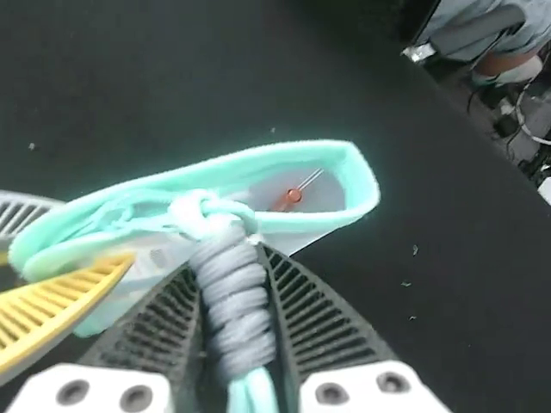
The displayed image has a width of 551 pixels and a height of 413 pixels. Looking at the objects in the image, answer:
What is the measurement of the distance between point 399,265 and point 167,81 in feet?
0.97

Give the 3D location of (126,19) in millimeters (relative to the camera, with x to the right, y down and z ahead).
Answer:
(-150, -190, 412)

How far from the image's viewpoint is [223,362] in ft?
0.33

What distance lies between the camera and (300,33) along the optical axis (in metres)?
0.45

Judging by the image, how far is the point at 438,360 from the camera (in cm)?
35.6

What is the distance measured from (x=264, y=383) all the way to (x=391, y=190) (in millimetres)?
337

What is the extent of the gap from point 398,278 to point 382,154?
0.13m

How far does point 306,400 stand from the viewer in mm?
73

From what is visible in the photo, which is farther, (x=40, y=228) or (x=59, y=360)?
(x=59, y=360)

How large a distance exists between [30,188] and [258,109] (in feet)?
0.73

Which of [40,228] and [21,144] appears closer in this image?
[40,228]

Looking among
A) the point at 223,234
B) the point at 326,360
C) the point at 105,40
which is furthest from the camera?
the point at 105,40

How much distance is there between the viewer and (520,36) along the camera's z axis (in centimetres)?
107.6

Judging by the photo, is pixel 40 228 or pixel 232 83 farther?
pixel 232 83

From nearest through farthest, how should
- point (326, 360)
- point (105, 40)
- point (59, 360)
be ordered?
point (326, 360)
point (59, 360)
point (105, 40)

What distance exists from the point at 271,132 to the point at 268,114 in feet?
0.07

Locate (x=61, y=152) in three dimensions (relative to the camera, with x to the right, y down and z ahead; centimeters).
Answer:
(-18.7, -4.3, 35.2)

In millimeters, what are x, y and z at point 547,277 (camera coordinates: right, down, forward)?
(289, 80, 407)

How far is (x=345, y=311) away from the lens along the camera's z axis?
0.10 metres

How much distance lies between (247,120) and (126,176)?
13.2 centimetres

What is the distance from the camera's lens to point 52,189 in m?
0.34

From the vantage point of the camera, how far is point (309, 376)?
3.12 inches

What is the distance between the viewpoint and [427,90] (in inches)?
17.93
